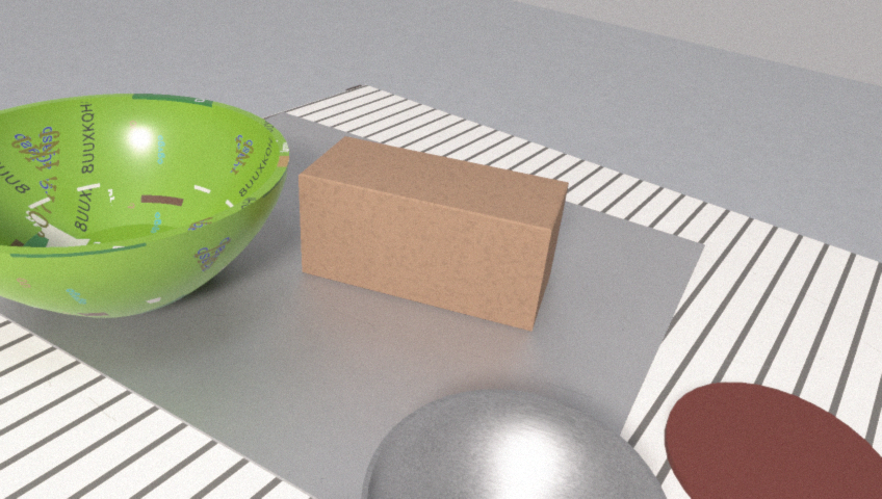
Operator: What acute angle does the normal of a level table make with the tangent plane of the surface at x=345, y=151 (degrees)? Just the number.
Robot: 90
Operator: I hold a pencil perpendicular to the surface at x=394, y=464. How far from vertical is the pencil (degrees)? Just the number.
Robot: 65
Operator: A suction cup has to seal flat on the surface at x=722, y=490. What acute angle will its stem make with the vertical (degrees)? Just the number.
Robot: 0
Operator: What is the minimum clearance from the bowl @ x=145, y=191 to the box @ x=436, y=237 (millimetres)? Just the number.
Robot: 6
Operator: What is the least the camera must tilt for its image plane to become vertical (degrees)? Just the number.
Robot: 32
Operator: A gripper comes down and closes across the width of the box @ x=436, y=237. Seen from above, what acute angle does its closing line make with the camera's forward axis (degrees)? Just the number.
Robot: 18
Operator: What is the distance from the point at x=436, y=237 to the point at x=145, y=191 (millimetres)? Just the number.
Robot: 183
